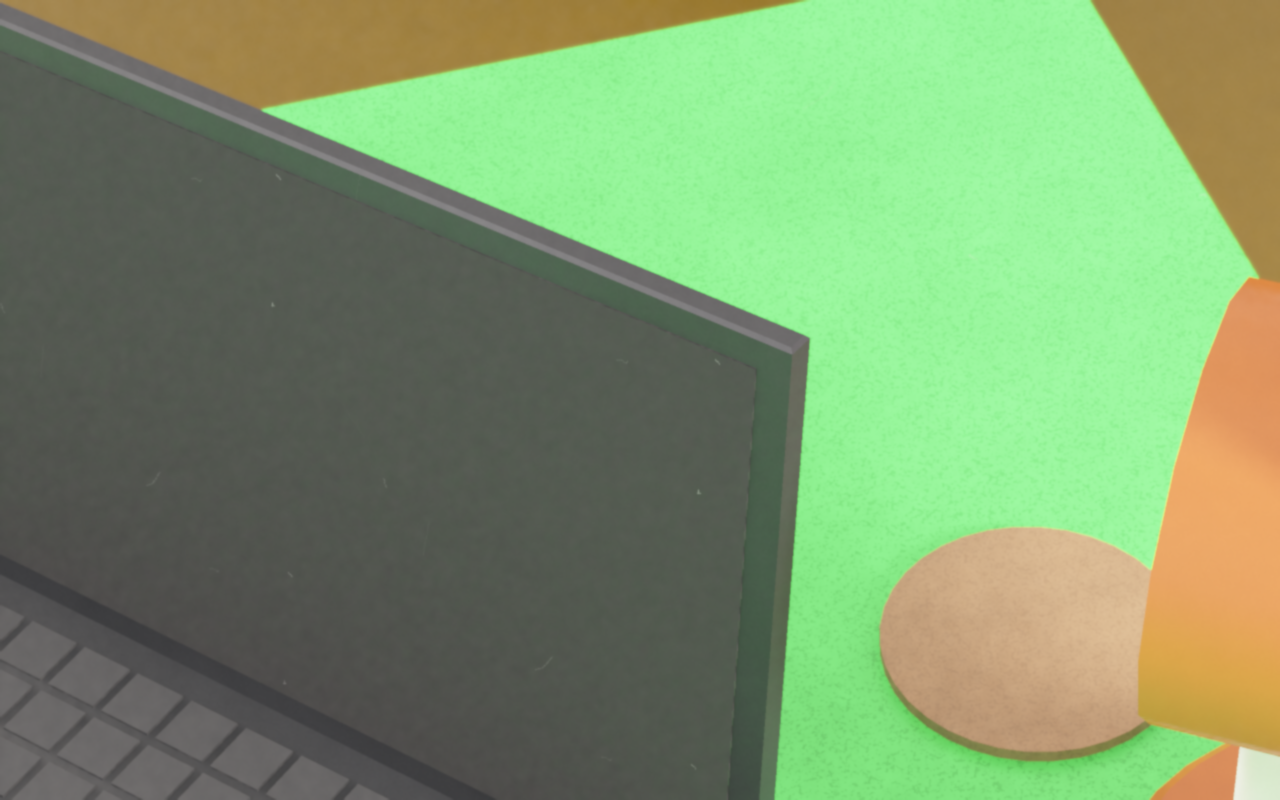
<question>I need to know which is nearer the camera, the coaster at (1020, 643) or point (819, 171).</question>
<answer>The nearer one is the coaster at (1020, 643).</answer>
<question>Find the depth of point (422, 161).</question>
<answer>The depth is 121.8 cm.</answer>
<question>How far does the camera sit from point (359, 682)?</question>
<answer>100.2 cm from the camera.</answer>
